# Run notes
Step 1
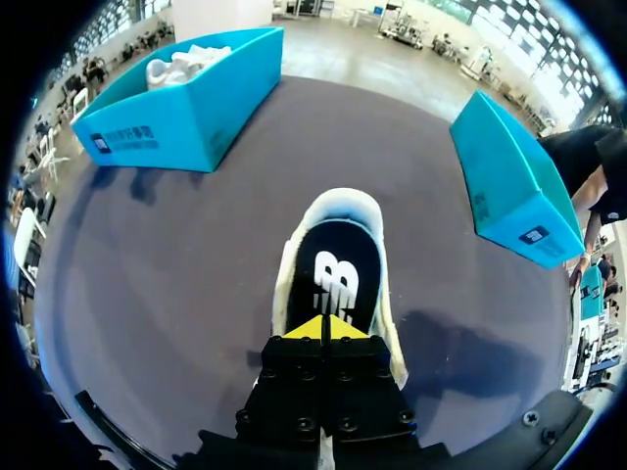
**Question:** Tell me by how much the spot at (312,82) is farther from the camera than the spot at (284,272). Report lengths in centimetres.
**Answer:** about 23.4 cm

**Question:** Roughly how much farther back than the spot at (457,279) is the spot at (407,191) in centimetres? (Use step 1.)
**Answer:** about 3.8 cm

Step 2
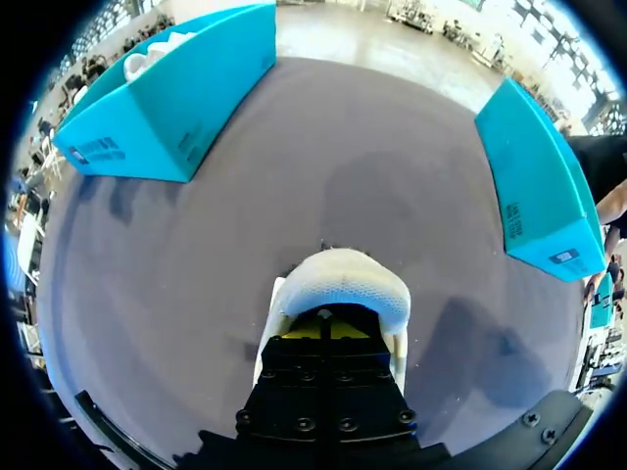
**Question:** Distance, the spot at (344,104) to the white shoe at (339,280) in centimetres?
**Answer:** about 27.3 cm

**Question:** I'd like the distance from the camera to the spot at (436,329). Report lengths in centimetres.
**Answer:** about 17.2 cm

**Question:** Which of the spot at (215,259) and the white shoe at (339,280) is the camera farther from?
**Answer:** the spot at (215,259)

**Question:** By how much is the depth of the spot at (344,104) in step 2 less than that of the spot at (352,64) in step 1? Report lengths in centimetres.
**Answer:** 188.0 cm

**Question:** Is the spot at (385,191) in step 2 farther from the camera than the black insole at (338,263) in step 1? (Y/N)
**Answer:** Y

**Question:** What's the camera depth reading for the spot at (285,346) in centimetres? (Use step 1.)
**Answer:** about 7.4 cm

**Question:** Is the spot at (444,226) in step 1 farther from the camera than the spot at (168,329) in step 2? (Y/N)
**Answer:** Y

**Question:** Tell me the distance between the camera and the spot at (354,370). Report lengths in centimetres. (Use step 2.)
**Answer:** about 6.6 cm

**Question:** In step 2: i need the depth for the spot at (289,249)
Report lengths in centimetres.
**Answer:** about 17.9 cm

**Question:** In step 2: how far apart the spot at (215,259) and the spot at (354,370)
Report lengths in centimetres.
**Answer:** about 15.6 cm

